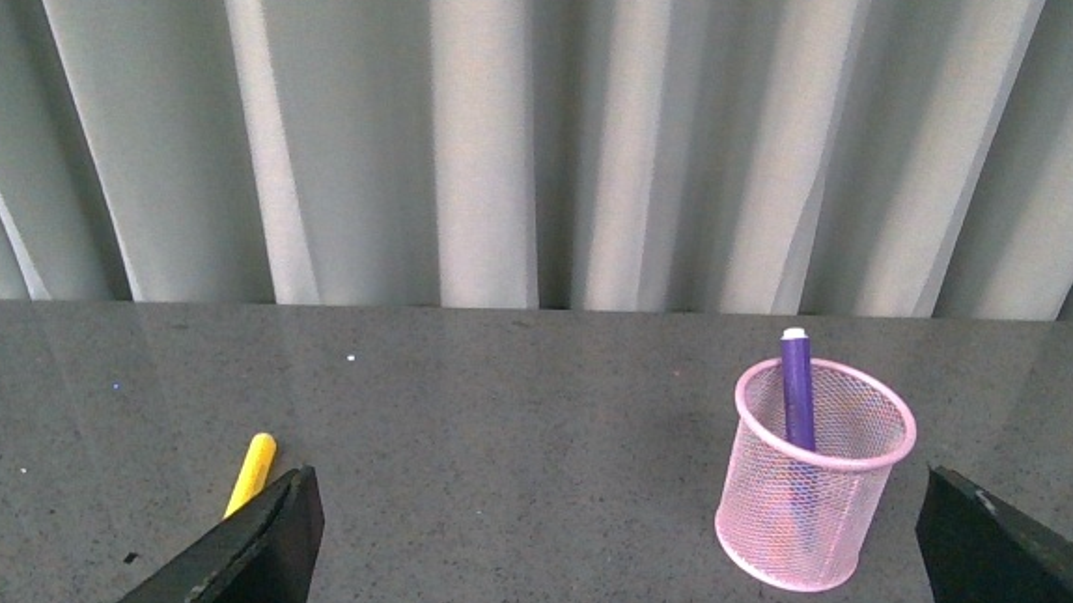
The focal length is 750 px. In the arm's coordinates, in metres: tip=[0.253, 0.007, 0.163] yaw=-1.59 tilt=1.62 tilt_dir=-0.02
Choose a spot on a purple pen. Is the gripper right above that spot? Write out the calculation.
Purple pen: pixel (797, 363)
Spot straight below the gripper: below the picture
Offset right in the picture ≈ 0.133 m
Offset up in the picture ≈ 0.271 m
Picture right, in the arm's axes = (cos(yaw), sin(yaw)) = (cos(-1.59), sin(-1.59)) = (-0.019, -1.000)
Picture up, in the arm's axes = (-sin(yaw), cos(yaw)) = (1.000, -0.019)
Move = offset right × picture right + offset up × picture up = 0.133 × (-0.019, -1.000) + 0.271 × (1.000, -0.019) = (0.268, -0.138) m
Target = tip + move = (0.253, 0.007) + (0.268, -0.138) = (0.521, -0.131) m
Distance to move = √(0.268² + (-0.138)²) = 0.301 m
Lined up (within 0.02 m)? 0.301 ≥ 0.02, so no
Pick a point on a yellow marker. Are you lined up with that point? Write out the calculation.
Yellow marker: pixel (254, 471)
Spot straight below the gripper: below the picture
Offset right in the picture ≈ -0.177 m
Offset up in the picture ≈ 0.285 m
Picture right, in the arm's axes = (cos(yaw), sin(yaw)) = (cos(-1.59), sin(-1.59)) = (-0.019, -1.000)
Picture up, in the arm's axes = (-sin(yaw), cos(yaw)) = (1.000, -0.019)
Move = offset right × picture right + offset up × picture up = -0.177 × (-0.019, -1.000) + 0.285 × (1.000, -0.019) = (0.288, 0.172) m
Target = tip + move = (0.253, 0.007) + (0.288, 0.172) = (0.541, 0.179) m
Distance to move = √(0.288² + 0.172²) = 0.335 m
Lined up (within 0.02 m)? 0.335 ≥ 0.02, so no
